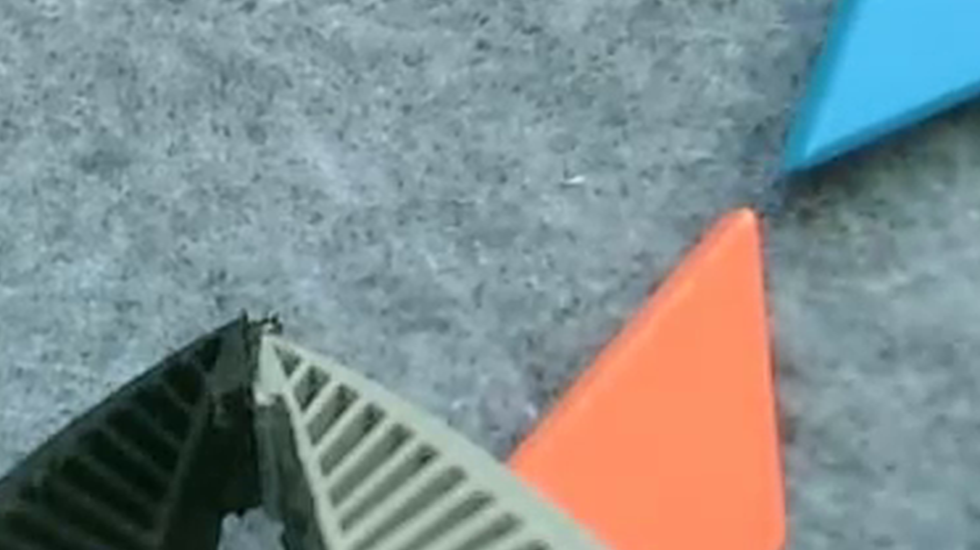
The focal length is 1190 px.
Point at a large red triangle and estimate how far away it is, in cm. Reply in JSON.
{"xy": [657, 446], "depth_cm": 12.0}
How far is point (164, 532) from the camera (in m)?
0.094
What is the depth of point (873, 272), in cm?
12.9
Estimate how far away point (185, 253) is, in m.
0.133
